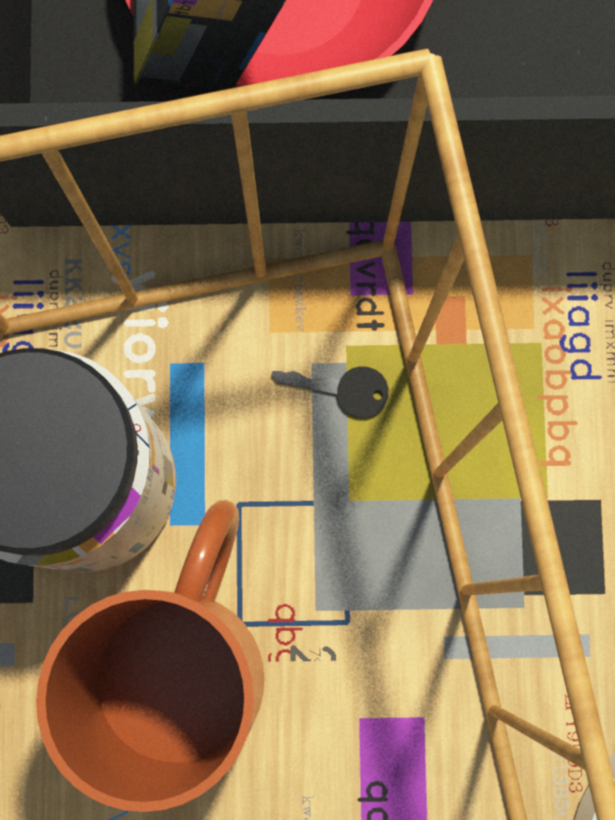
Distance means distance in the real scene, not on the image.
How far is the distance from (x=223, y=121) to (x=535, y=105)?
10.4 centimetres

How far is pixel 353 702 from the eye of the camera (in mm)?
543

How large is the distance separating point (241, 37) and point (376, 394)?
0.157 m

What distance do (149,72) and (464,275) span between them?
15.6 cm

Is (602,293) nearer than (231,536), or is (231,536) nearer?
(231,536)

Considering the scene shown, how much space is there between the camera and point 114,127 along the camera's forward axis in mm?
367

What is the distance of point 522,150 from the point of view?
482mm

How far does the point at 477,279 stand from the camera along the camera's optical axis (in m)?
0.361

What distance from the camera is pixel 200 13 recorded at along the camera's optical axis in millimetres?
466

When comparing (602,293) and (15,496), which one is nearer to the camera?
(15,496)

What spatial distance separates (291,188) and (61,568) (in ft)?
0.553

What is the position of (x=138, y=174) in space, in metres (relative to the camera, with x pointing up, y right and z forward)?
(0.087, -0.063, 0.504)

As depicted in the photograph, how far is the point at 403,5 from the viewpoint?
1.835 ft

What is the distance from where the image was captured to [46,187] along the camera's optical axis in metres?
0.518

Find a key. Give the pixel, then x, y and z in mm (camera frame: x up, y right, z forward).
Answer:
(346, 388), at (9, 16, 558)

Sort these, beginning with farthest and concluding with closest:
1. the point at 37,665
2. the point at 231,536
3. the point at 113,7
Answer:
the point at 113,7 > the point at 37,665 > the point at 231,536

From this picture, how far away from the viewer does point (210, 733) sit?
0.538m

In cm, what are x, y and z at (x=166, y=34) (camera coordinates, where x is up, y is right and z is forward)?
(13.3, -5.0, 48.0)
